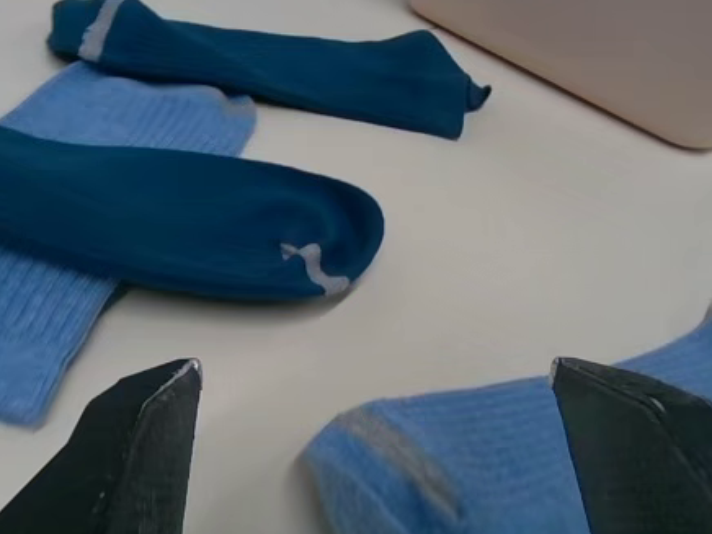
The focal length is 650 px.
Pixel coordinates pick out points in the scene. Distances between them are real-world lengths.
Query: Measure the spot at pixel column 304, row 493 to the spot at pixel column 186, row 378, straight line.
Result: approx. 7 centimeters
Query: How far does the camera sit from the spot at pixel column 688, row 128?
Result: approx. 36 centimeters
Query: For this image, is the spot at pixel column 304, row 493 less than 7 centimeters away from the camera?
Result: no
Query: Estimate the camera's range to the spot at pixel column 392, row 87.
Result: approx. 32 centimeters
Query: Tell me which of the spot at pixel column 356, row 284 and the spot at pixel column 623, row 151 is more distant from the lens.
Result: the spot at pixel column 623, row 151
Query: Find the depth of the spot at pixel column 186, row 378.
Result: approx. 9 centimeters
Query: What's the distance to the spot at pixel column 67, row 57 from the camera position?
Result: approx. 29 centimeters
